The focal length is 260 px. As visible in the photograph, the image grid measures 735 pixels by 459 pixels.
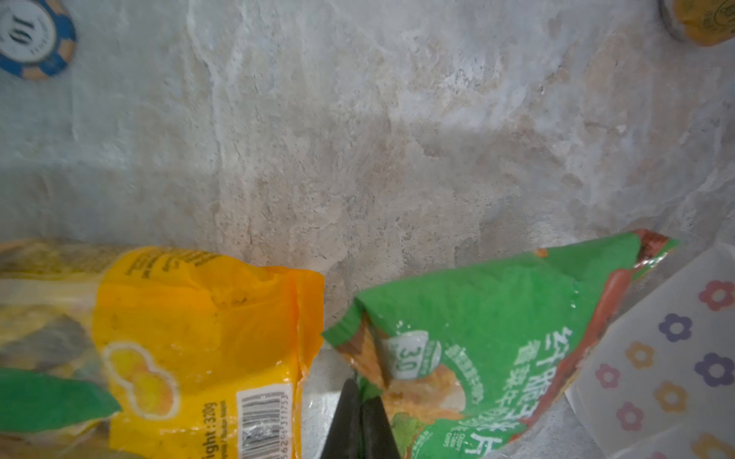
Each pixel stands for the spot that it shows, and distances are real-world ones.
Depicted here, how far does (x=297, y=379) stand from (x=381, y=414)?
53 mm

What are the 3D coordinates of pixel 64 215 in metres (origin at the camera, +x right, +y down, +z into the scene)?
(-0.149, -0.014, 0.131)

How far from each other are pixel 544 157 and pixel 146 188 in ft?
0.79

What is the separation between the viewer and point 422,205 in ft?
0.53

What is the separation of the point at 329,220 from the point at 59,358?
119 mm

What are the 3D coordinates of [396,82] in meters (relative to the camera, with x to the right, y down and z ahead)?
(0.024, -0.090, 0.153)

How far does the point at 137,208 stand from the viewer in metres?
0.14

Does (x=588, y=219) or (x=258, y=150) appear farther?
(x=588, y=219)

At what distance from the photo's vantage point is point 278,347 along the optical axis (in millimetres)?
107

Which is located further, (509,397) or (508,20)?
(508,20)

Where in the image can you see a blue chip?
(33, 37)

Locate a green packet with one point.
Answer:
(496, 345)

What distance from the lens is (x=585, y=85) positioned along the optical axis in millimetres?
173

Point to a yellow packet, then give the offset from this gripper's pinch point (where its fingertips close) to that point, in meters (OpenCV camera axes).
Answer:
(190, 337), offset (-0.060, -0.018, 0.001)

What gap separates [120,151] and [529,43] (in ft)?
0.81

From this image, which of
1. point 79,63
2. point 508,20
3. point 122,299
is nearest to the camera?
point 122,299

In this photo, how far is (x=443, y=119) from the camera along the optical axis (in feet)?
0.52

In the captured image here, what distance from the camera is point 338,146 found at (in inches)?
5.91

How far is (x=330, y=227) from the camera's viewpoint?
15.2cm

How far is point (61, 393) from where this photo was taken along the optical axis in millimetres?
90
